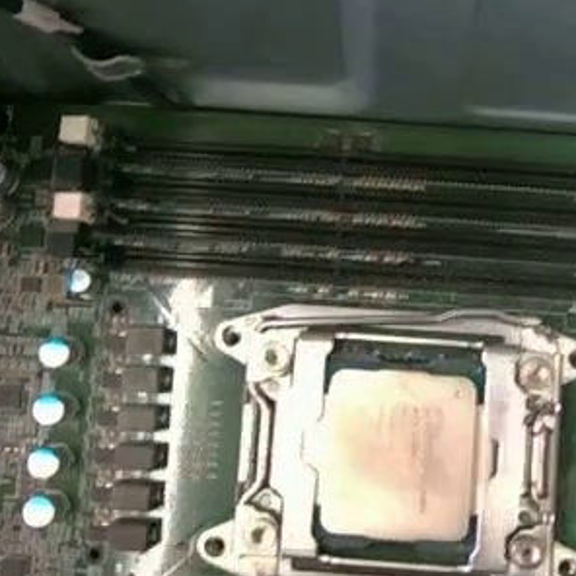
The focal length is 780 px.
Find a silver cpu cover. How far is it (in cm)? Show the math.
Position in the image: (530, 442)
Edge pixels: (241, 445), (558, 460)
Apparent size = √((558 - 241)² + (460 - 445)²) = 317 px
Physical size ≈ 8.3 cm
Depth = focal length · physical size / apparent size = 780 · 8.3 / 317 = 20.4 cm
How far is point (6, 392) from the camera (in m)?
0.206
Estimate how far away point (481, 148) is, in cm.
21.3
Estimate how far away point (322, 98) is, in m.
0.210
